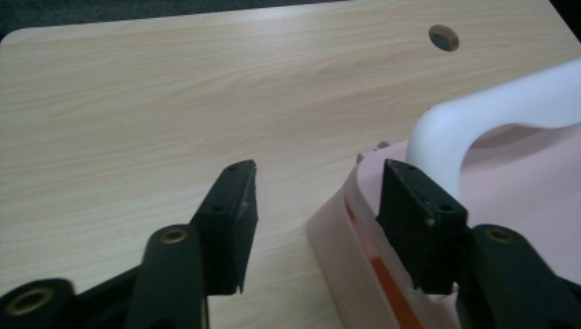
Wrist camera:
greater camera distance (pixel (324, 166), the white handle at (493, 114)): pixel (324, 166)
lens-to-pixel (289, 181) distance: 318 mm
farther item, pixel (293, 54) vs pixel (196, 206): pixel (293, 54)
which farther pixel (302, 257) or pixel (145, 21): pixel (145, 21)
range the white handle at (493, 114) to pixel (302, 257): 208 mm
depth to pixel (30, 69): 311 mm
